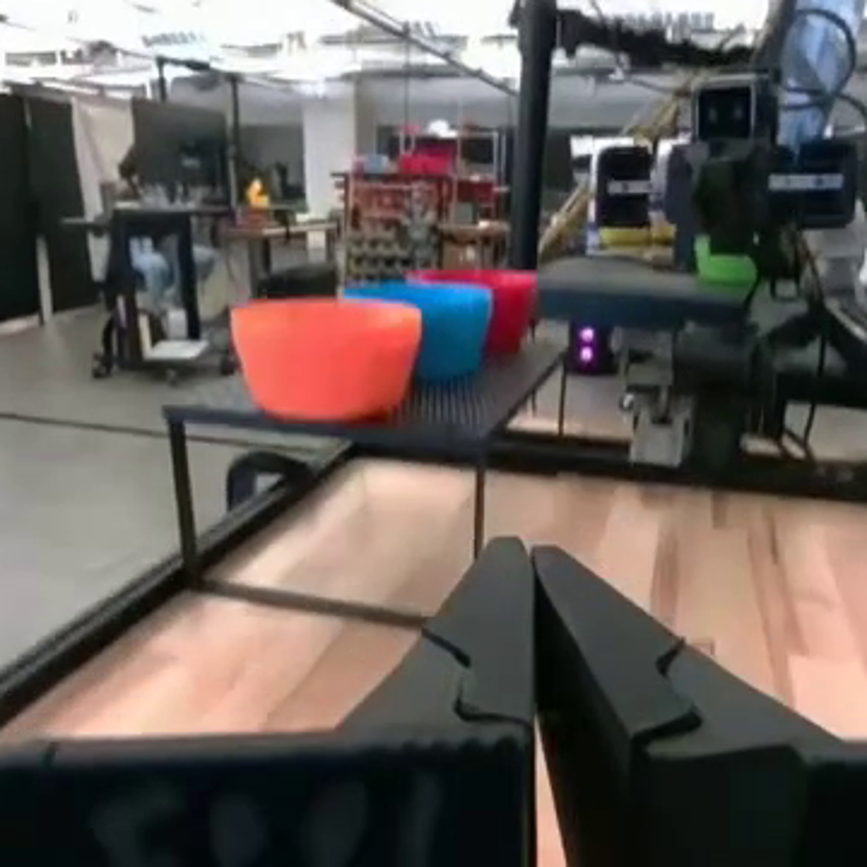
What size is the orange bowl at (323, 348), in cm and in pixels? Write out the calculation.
True size: about 11.2 cm
Opposite edges: (242, 360), (415, 360)
Size in the image = 415 - 242 = 173 px
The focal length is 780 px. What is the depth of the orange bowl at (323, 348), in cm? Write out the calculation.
Depth = focal length * true size / size in the image = 780 * 11.2 / 173 = 50.5 cm
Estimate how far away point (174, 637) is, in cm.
50.2
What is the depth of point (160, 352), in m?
3.707
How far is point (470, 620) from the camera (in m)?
0.080
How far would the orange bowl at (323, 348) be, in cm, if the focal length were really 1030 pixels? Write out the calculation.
Depth = focal length * true size / size in the image = 1030 * 11.2 / 173 = 66.7 cm
